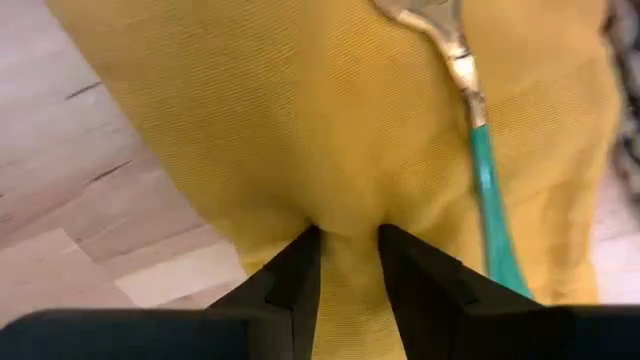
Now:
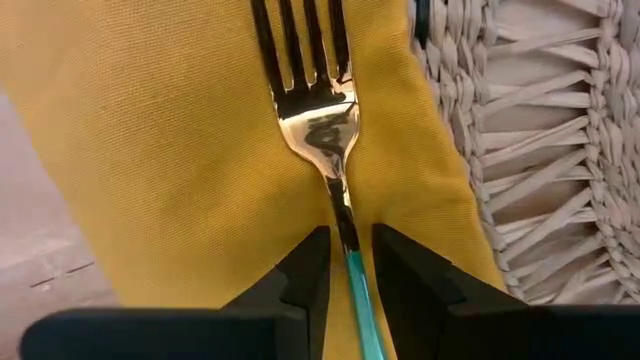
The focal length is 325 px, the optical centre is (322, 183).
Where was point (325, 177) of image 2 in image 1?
moved
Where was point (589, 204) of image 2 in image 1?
out of view
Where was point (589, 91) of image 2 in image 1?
out of view
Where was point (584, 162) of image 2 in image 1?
out of view
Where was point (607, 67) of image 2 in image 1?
out of view
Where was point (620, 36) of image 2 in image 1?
out of view
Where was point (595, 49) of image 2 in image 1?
out of view
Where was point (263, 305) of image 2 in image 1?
on the gripper
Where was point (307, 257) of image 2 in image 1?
on the gripper
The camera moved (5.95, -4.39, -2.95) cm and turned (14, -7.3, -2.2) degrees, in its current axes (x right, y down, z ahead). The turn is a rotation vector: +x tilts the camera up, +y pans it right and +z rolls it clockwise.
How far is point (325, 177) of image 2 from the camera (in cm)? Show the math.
Match in image 1: it moved, so can't triangulate
Estimated depth: about 10.5 cm
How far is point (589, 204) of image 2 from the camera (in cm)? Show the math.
Match in image 1: out of view, so can't triangulate
Estimated depth: about 10.8 cm
